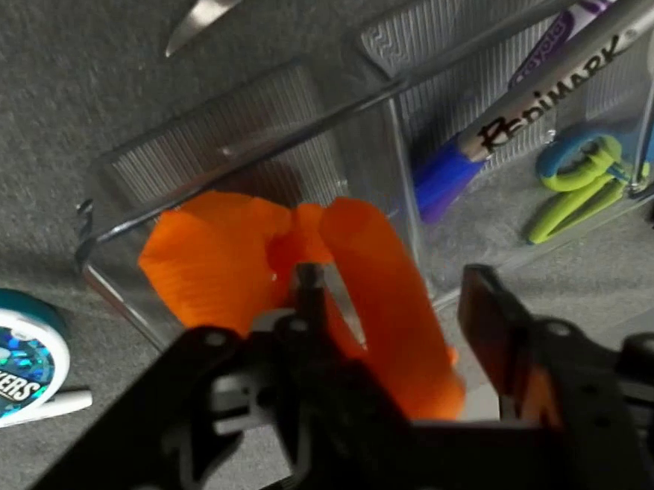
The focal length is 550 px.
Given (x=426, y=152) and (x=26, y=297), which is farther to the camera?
(x=426, y=152)

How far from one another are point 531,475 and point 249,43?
169mm

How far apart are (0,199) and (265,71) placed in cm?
11.0

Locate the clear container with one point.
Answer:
[264,152]

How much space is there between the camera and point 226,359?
11.1 centimetres

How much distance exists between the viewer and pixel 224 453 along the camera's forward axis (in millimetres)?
118

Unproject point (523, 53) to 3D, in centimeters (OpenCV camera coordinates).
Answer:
(8.9, -8.7, 25.2)

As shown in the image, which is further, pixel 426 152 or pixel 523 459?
pixel 426 152

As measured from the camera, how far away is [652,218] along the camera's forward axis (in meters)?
0.410

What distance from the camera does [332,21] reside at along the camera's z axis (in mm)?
208

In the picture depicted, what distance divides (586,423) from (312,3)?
16.7cm

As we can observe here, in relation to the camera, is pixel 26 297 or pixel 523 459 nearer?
pixel 523 459

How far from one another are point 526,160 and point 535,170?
1.3 cm

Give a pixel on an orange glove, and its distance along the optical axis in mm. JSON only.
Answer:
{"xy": [218, 253], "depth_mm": 159}

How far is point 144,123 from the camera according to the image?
0.203m

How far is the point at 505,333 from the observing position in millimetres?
142

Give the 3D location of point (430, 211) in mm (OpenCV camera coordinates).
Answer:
(51, -17, 276)

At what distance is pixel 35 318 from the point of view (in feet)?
0.734

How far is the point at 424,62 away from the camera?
23.1 cm
